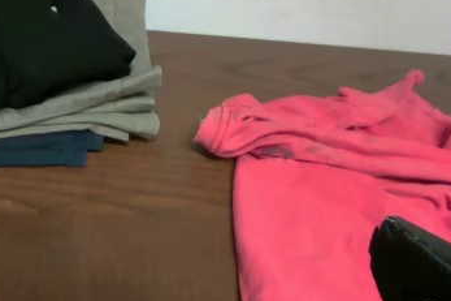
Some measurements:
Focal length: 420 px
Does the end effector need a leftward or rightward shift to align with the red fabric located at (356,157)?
Right.
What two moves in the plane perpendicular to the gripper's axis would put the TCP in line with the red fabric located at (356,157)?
0.171 metres right / 0.155 metres down.
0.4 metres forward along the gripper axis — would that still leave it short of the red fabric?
No.
